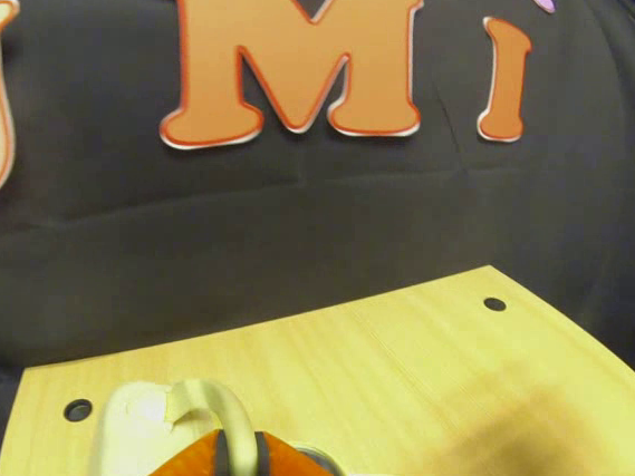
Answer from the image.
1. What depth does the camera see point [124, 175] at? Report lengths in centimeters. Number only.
36.3
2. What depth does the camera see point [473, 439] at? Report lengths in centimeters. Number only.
37.3
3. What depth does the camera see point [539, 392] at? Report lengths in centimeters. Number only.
45.6
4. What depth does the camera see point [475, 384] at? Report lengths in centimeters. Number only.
47.9
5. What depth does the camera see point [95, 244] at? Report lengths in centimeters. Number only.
39.0
